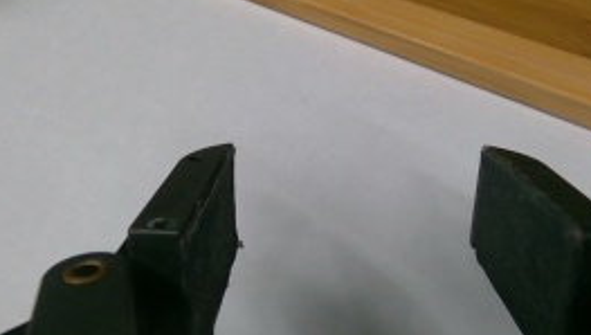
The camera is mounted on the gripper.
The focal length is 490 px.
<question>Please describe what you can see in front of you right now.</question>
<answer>Two dark gripper fingers reach in from the lower part of the view, over a plain white or light grey surface. Part of a light brown wooden object shows in the upper right corner, and nothing is held between the fingers.</answer>
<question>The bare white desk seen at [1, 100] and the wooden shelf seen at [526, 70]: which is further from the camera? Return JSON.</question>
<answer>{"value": "bare white desk"}</answer>
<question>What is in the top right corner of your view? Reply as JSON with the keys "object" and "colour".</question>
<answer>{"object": "part of a wooden object with a straight edge", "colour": "light brown"}</answer>
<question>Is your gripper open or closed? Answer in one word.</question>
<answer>Open</answer>
